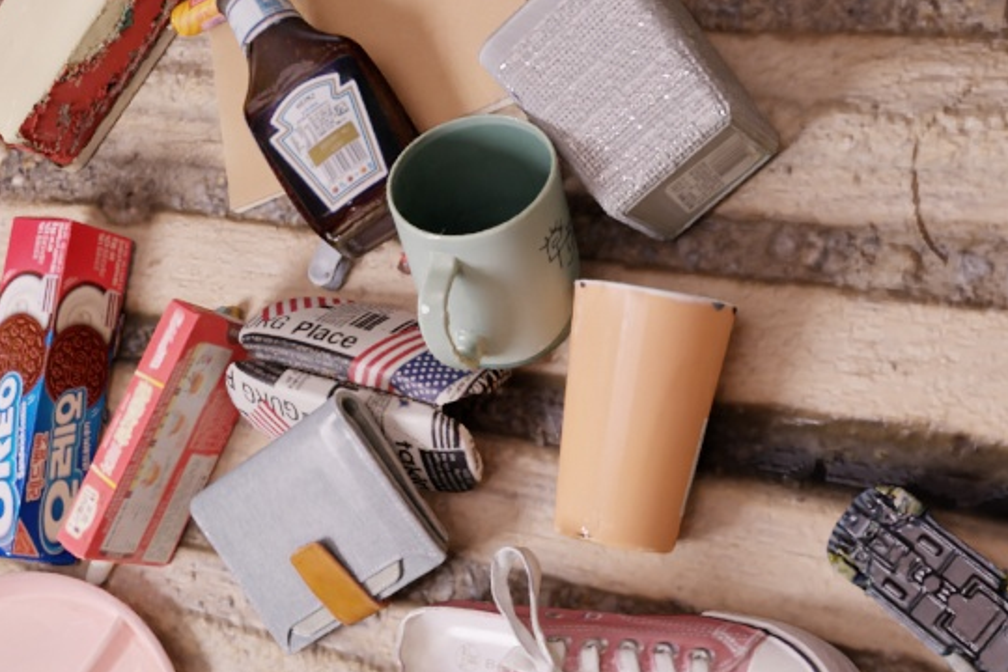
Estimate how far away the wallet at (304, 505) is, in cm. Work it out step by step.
Endpoints: (233, 579), (403, 464)
Physical size ≈ 10.7 cm
Apparent size = √((403 - 233)² + (579 - 464)²) = 205 px
Focal length ≈ 1710 px
Depth = focal length · physical size / apparent size = 1710 · 10.7 / 205 = 89.3 cm
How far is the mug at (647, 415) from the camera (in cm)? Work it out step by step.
Endpoints: (656, 288), (609, 547)
Physical size ≈ 12.6 cm
Apparent size = √((656 - 609)² + (547 - 288)²) = 263 px
Depth = focal length · physical size / apparent size = 1710 · 12.6 / 263 = 81.9 cm
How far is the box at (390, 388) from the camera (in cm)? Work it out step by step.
Endpoints: (227, 373), (482, 458)
Physical size ≈ 14.5 cm
Apparent size = √((482 - 227)² + (458 - 373)²) = 269 px
Depth = focal length · physical size / apparent size = 1710 · 14.5 / 269 = 92.2 cm
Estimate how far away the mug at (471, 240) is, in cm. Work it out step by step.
Endpoints: (482, 113), (482, 369)
Physical size ≈ 12.5 cm
Apparent size = 369 - 113 = 256 px
Depth = focal length · physical size / apparent size = 1710 · 12.5 / 256 = 83.5 cm
